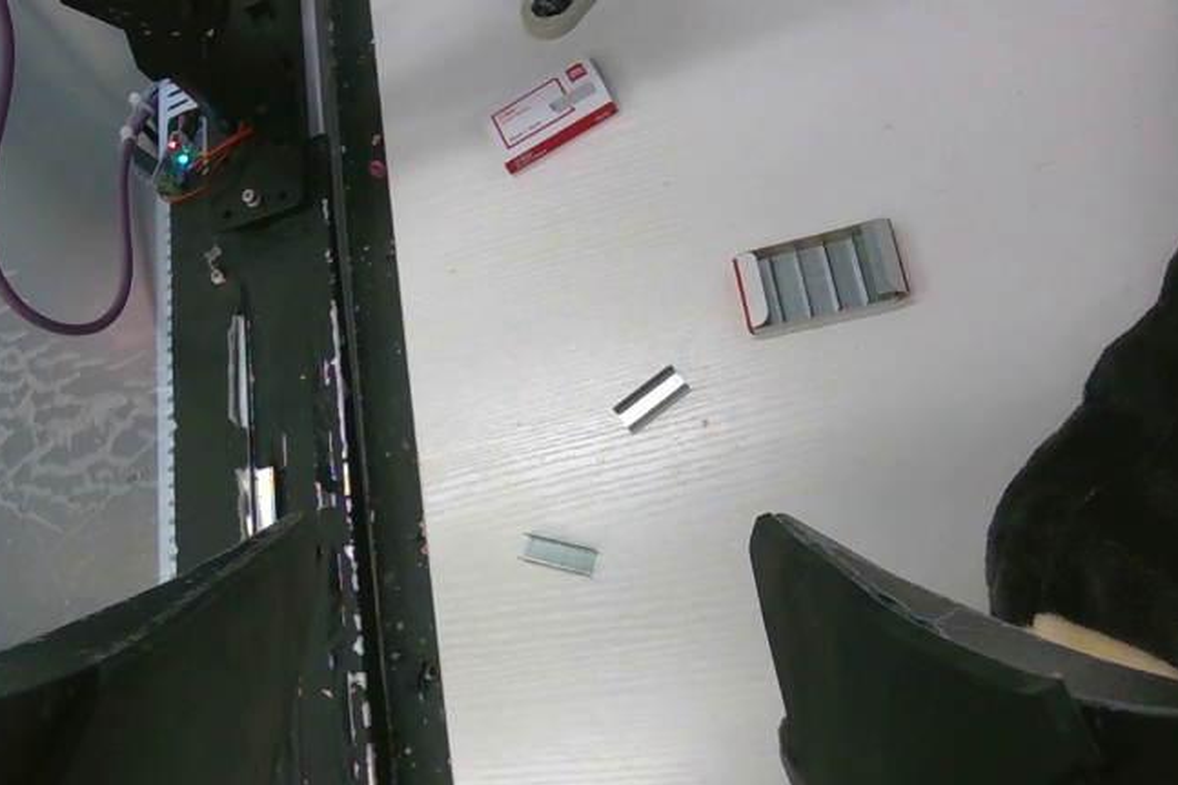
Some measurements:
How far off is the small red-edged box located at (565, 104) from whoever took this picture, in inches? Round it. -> 17 in
